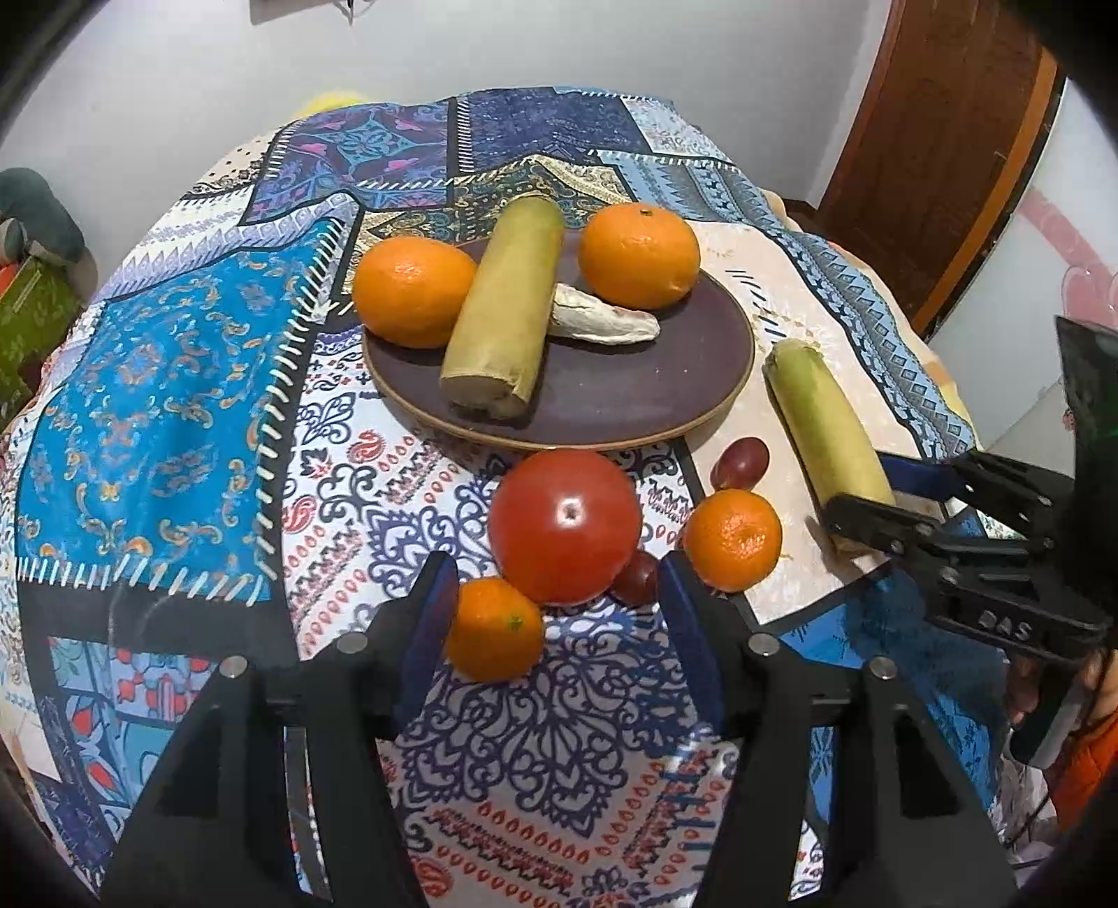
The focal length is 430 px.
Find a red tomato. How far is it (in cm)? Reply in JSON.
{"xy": [564, 515], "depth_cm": 11.5}
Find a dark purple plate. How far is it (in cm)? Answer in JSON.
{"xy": [603, 399], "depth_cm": 18.3}
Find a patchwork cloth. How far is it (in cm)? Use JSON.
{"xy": [211, 480], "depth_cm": 14.9}
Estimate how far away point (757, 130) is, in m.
1.26
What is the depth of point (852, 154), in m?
1.28
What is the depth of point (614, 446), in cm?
14.5
